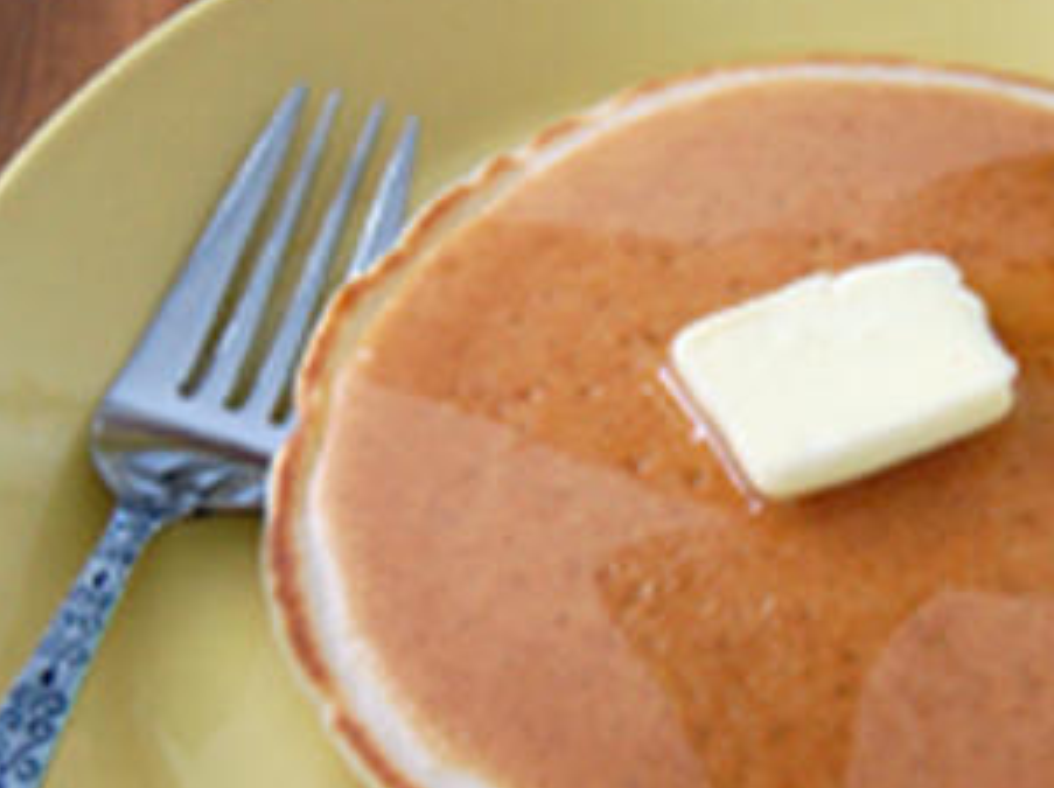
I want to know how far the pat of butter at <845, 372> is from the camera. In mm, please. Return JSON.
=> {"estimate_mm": 366}
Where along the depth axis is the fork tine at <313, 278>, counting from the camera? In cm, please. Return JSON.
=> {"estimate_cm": 40.2}
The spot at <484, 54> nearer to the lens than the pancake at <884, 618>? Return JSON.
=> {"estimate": false}
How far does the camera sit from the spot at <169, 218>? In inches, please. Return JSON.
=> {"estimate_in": 15.8}
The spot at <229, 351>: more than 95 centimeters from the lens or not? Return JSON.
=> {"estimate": false}
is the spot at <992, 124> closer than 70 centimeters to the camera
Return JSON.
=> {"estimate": true}
